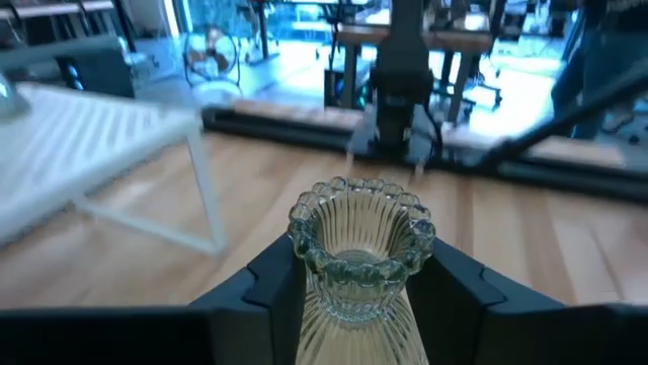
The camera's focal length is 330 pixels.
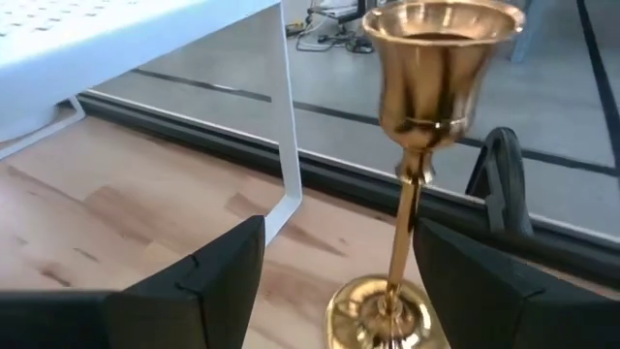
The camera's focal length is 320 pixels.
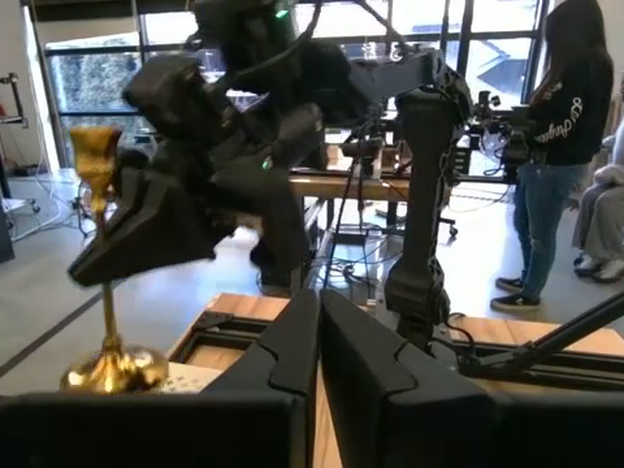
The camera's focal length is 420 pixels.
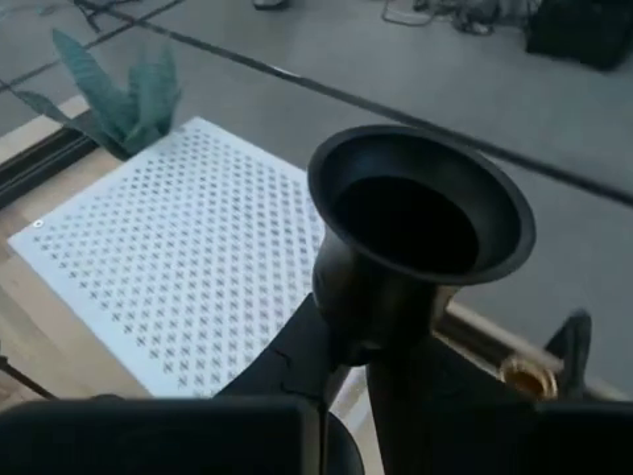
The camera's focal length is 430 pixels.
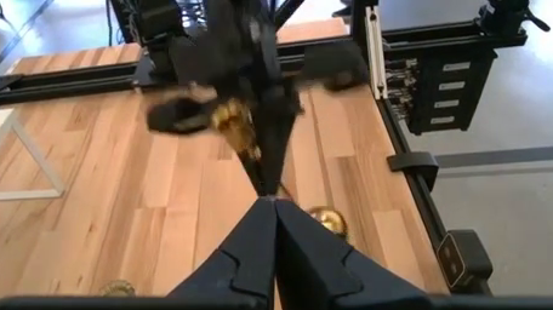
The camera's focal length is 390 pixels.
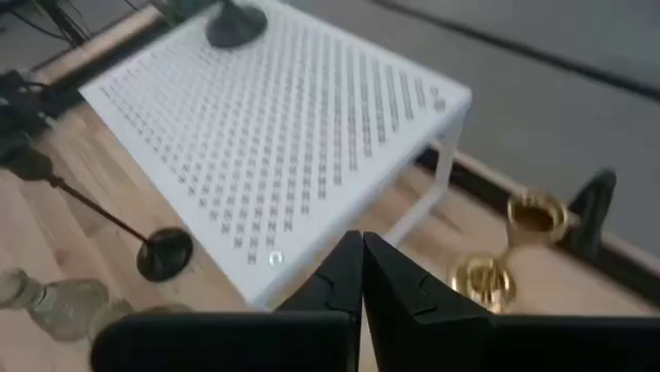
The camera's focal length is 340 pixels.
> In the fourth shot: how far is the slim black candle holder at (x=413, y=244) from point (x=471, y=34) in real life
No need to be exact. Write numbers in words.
one hundred sixteen inches
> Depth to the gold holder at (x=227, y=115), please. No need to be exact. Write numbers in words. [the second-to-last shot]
thirteen inches
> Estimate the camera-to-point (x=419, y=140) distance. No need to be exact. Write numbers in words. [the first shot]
twenty-one inches
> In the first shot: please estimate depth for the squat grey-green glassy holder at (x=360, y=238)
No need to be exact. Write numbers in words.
four inches
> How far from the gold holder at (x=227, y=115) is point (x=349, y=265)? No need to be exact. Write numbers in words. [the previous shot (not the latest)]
eleven inches
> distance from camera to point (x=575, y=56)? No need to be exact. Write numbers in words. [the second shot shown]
ninety-five inches
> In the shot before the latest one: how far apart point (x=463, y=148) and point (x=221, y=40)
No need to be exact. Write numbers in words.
sixty-seven inches
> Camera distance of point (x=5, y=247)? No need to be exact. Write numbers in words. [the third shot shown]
one hundred twenty-six inches
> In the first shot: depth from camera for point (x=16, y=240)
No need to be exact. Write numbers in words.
fifteen inches
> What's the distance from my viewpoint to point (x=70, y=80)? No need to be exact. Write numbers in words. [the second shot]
three inches
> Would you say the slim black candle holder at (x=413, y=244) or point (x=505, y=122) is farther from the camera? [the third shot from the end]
point (x=505, y=122)
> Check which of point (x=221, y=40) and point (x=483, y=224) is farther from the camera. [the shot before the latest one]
point (x=483, y=224)
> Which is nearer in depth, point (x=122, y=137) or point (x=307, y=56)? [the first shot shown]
point (x=122, y=137)
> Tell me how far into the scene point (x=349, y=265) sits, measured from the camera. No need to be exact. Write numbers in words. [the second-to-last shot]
three inches
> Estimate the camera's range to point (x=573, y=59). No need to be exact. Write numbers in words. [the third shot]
eighty-six inches
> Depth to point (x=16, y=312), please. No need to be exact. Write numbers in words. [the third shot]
ninety-eight inches
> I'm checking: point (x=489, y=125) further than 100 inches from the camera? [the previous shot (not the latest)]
no
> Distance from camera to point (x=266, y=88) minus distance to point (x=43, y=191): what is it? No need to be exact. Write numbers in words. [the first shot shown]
one hundred thirty-seven inches
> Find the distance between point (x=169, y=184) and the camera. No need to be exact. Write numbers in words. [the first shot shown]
nineteen inches
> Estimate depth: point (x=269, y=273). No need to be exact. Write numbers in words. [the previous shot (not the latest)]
three inches
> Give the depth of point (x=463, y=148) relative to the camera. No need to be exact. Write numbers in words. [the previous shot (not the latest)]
seventy inches
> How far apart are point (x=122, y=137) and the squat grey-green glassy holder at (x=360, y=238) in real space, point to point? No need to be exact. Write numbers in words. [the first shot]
nine inches
